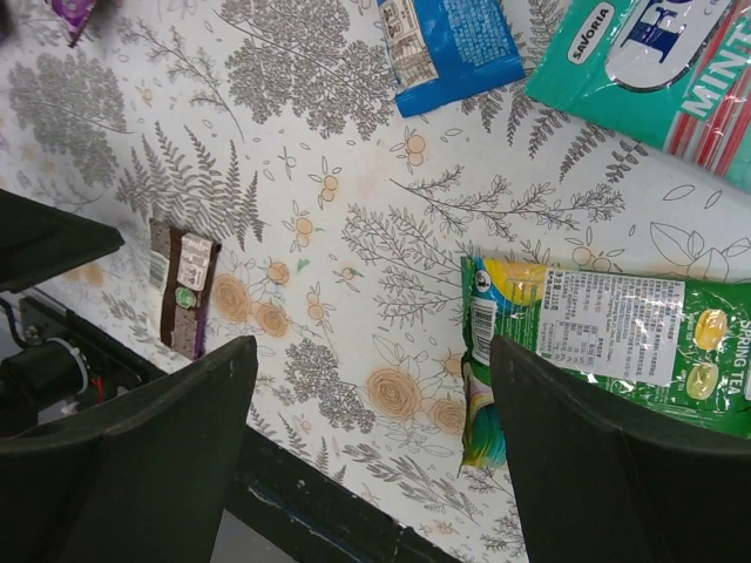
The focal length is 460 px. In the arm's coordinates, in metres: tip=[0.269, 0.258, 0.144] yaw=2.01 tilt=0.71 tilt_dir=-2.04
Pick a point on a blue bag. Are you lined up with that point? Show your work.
Blue bag: pixel (452, 48)
Spot straight below the gripper: (476, 260)
Offset right in the picture ≈ -0.016 m
Offset up in the picture ≈ 0.103 m
Picture right, in the arm's axes = (cos(yaw), sin(yaw)) = (cos(2.01), sin(2.01)) = (-0.425, 0.905)
Picture up, in the arm's axes = (-sin(yaw), cos(yaw)) = (-0.905, -0.425)
Move = offset right × picture right + offset up × picture up = -0.016 × (-0.425, 0.905) + 0.103 × (-0.905, -0.425) = (-0.086, -0.058) m
New position = tip + move = (0.269, 0.258) + (-0.086, -0.058) = (0.183, 0.200) m
Distance to move = √((-0.086)² + (-0.058)²) = 0.104 m
Lined up (within 0.02 m)? 0.104 ≥ 0.02, so no
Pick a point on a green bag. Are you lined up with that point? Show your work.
Green bag: pixel (610, 330)
Spot straight below the gripper: (476, 260)
Offset right in the picture ≈ 0.069 m
Offset up in the picture ≈ -0.022 m
Picture right, in the arm's axes = (cos(yaw), sin(yaw)) = (cos(2.01), sin(2.01)) = (-0.425, 0.905)
Picture up, in the arm's axes = (-sin(yaw), cos(yaw)) = (-0.905, -0.425)
Move = offset right × picture right + offset up × picture up = 0.069 × (-0.425, 0.905) + (-0.022) × (-0.905, -0.425) = (-0.009, 0.072) m
New position = tip + move = (0.269, 0.258) + (-0.009, 0.072) = (0.260, 0.330) m
Distance to move = √((-0.009)² + 0.072²) = 0.073 m
Lined up (within 0.02 m)? 0.073 ≥ 0.02, so no
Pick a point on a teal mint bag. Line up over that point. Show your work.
Teal mint bag: pixel (657, 70)
Spot straight below the gripper: (476, 260)
Offset right in the picture ≈ 0.069 m
Offset up in the picture ≈ 0.089 m
Picture right, in the arm's axes = (cos(yaw), sin(yaw)) = (cos(2.01), sin(2.01)) = (-0.425, 0.905)
Picture up, in the arm's axes = (-sin(yaw), cos(yaw)) = (-0.905, -0.425)
Move = offset right × picture right + offset up × picture up = 0.069 × (-0.425, 0.905) + 0.089 × (-0.905, -0.425) = (-0.110, 0.025) m
New position = tip + move = (0.269, 0.258) + (-0.110, 0.025) = (0.159, 0.283) m
Distance to move = √((-0.110)² + 0.025²) = 0.113 m
Lined up before moving (within 0.02 m)? 0.113 ≥ 0.02, so no
